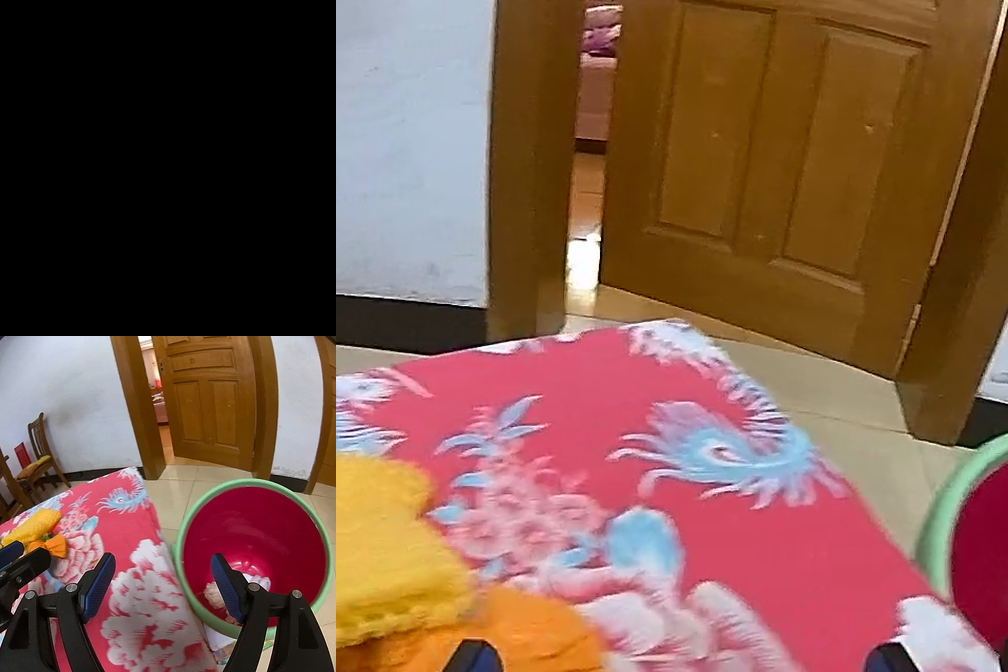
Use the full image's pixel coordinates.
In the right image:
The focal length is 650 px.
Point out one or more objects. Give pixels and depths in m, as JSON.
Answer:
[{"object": "worktop", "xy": [751, 525], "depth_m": 0.241}]

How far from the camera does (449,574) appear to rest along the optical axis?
5.50 inches

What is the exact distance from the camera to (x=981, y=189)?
1.117 meters

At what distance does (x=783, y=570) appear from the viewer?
22.1cm

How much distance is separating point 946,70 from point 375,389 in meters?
1.225

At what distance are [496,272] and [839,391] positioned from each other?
764 mm

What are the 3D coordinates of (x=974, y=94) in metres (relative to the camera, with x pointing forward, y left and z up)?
(1.131, -0.581, 0.512)

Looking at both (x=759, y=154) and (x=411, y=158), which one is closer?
(x=411, y=158)

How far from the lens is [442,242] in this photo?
1212 mm

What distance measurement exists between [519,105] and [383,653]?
1.056 m

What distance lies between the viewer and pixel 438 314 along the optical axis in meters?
1.286

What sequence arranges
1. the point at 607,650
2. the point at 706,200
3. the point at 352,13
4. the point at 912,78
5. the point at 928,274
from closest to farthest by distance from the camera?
the point at 607,650 < the point at 352,13 < the point at 912,78 < the point at 928,274 < the point at 706,200

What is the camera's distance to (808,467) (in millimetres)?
277

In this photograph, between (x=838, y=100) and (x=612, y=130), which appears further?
(x=612, y=130)

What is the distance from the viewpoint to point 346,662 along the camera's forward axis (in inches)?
6.06

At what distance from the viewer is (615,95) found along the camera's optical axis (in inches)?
57.48

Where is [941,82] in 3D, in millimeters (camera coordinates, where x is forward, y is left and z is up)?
(1153, -520, 534)

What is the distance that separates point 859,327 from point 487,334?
812 mm
